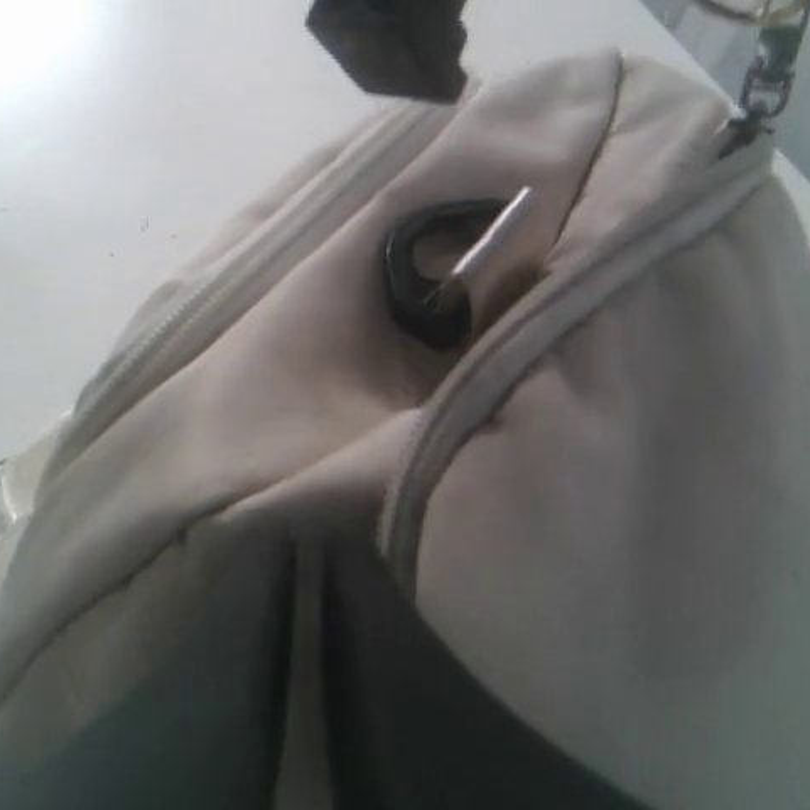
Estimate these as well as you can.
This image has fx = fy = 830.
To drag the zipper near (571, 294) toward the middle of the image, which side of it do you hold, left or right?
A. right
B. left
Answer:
B
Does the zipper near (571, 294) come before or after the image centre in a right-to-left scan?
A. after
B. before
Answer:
B
